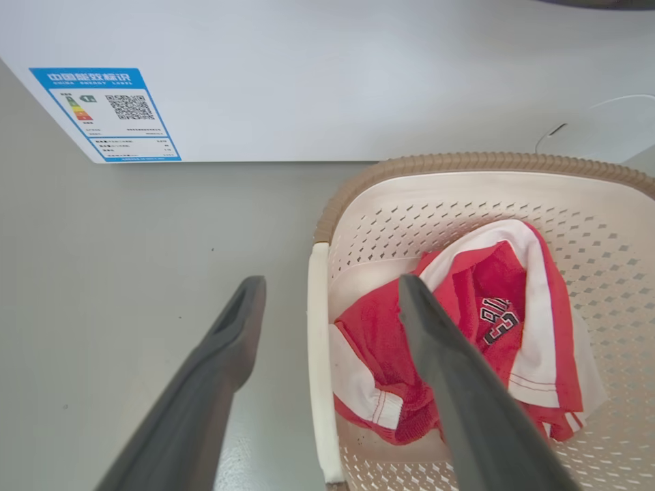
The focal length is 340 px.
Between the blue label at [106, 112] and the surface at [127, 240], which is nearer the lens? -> The blue label at [106, 112]
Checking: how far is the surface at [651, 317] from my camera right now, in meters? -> ~0.259 meters
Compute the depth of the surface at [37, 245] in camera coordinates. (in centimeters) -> ~32.3 centimeters
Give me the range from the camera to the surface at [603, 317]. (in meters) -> ~0.296 meters
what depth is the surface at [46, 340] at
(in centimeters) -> ~30.0 centimeters
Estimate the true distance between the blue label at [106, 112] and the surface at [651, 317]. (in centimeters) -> ~47.2 centimeters
